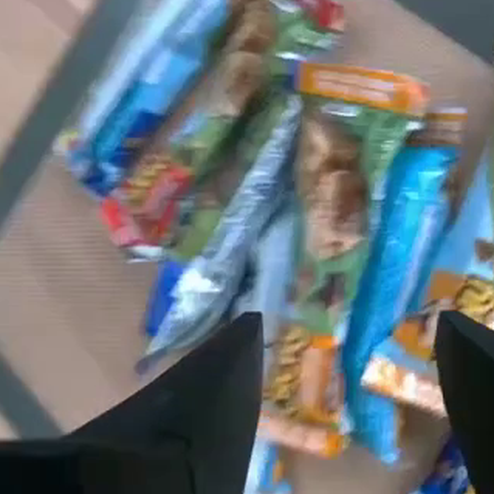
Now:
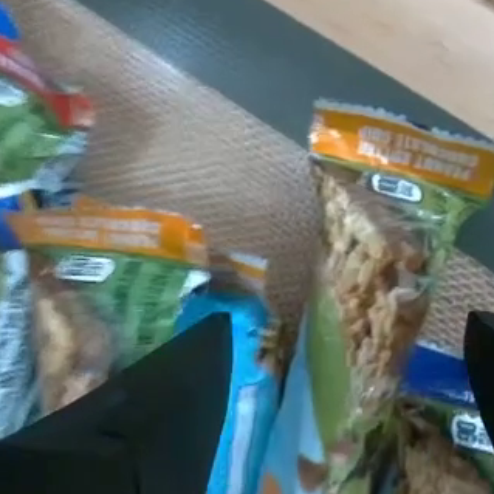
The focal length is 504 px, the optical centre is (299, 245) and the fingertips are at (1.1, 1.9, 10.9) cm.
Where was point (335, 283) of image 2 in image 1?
out of view
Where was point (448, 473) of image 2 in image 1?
out of view
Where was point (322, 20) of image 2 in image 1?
out of view
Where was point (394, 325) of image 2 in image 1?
out of view
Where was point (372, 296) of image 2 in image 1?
out of view
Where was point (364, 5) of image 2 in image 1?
out of view
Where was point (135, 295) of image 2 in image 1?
[373, 128]
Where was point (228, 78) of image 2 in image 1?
[438, 10]
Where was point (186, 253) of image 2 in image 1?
[409, 107]
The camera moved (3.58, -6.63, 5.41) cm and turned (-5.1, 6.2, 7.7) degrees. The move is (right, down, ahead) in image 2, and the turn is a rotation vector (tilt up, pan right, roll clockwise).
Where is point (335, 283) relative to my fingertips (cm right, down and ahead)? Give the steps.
In image 1: out of view, so can't triangulate
Estimated depth ~ 10.5 cm
Right of the camera = (x - centre x) * depth / focal length = (335 - 299) * 10.5 / 504 = 0.8 cm
Down from the camera = (y - centre y) * depth / focal length = (283 - 245) * 10.5 / 504 = 0.8 cm
Offset = (right, down, depth) - fingertips = (0.8, 0.8, 10.5) - (1.1, 1.9, 10.9) = (-0.3, -1.1, -0.4) cm
Between the fingers? maybe
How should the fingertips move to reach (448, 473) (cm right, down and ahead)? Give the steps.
In image 1: out of view, so can't triangulate
Estimated depth ~ 11.0 cm
Right of the camera = (x - centre x) * depth / focal length = (448 - 299) * 11.0 / 504 = 3.3 cm
Down from the camera = (y - centre y) * depth / focal length = (473 - 245) * 11.0 / 504 = 5.0 cm
Offset = (right, down, depth) - fingertips = (3.3, 5.0, 11.0) - (1.1, 1.9, 10.9) = (2.2, 3.1, 0.1) cm
Between the fingers? no
